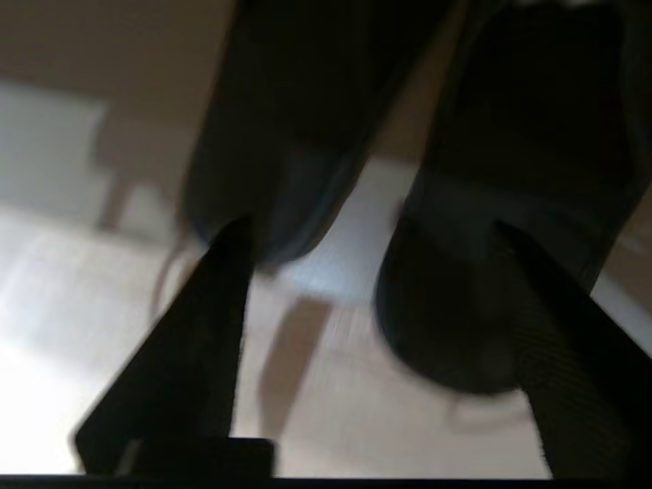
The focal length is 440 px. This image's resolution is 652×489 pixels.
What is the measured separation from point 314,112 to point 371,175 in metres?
0.040

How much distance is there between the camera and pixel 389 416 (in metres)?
0.288

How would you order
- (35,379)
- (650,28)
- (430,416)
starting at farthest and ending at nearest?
1. (35,379)
2. (430,416)
3. (650,28)

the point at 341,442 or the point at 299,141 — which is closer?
the point at 299,141

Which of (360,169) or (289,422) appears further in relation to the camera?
(289,422)

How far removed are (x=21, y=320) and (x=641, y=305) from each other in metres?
0.417

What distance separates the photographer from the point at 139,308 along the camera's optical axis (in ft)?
1.081

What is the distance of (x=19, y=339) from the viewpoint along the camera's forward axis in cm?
35.5

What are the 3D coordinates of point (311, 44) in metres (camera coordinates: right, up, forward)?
(-0.007, 0.093, 0.205)

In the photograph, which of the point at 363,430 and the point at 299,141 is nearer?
the point at 299,141

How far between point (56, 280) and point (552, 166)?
0.352 metres

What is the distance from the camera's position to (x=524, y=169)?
186 mm

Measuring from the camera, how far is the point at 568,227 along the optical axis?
18.5 centimetres

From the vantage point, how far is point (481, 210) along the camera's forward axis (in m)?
0.191

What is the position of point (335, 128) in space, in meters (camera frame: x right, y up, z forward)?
(0.004, 0.055, 0.206)

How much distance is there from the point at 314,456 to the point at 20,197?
0.246m

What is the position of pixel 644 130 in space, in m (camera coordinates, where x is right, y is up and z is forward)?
(0.131, 0.047, 0.174)

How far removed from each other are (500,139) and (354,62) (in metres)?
0.075

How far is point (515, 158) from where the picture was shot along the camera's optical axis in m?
0.187

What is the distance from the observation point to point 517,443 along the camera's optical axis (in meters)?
0.270

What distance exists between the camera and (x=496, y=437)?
0.273 m

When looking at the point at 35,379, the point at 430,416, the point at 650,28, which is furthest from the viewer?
the point at 35,379

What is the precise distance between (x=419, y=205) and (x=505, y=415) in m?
0.162
